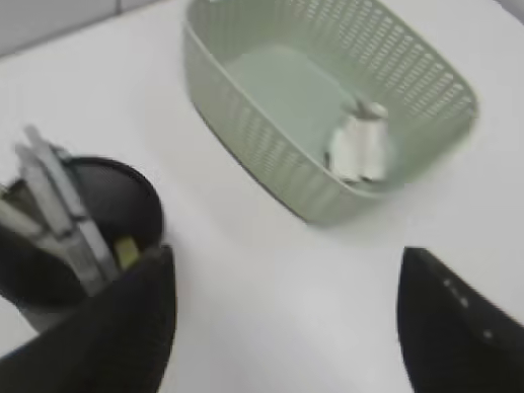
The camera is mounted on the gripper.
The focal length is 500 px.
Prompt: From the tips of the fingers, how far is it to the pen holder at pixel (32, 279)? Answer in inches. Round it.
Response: 8 inches

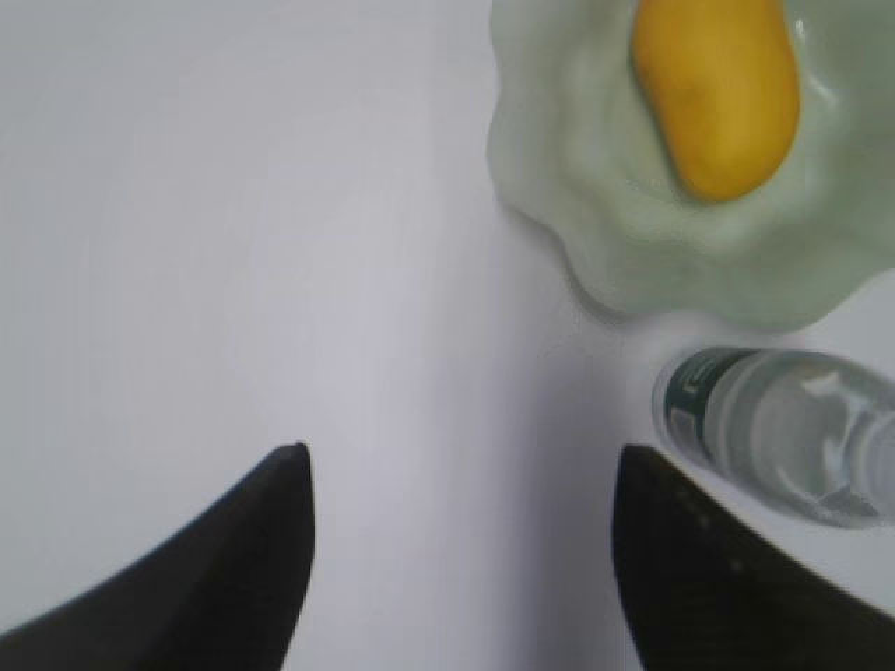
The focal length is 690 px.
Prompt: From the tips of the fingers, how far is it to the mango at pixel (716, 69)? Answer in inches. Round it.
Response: 10 inches

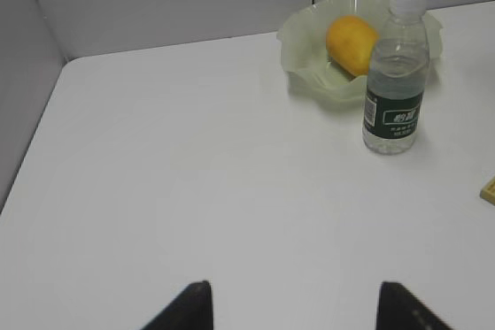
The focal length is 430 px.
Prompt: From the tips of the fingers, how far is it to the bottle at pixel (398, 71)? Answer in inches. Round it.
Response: 14 inches

